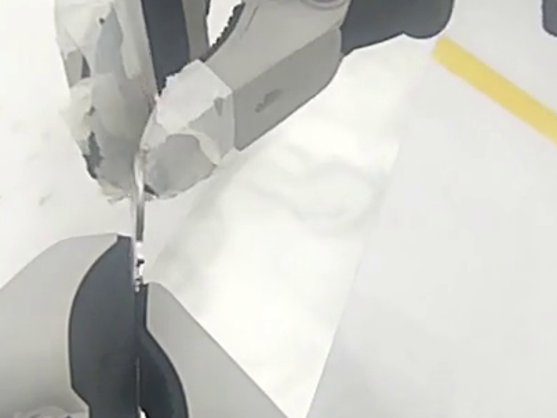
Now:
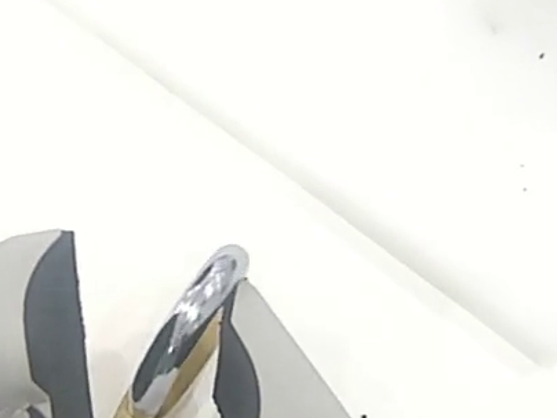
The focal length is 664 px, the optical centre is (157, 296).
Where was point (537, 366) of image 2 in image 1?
out of view
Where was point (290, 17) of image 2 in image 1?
out of view
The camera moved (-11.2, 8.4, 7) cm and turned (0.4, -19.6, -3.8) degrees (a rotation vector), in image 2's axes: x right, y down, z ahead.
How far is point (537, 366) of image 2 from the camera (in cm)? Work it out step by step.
In image 1: out of view, so can't triangulate
Depth: about 18.1 cm
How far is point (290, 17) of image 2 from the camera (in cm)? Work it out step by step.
In image 1: out of view, so can't triangulate
Depth: about 21.9 cm
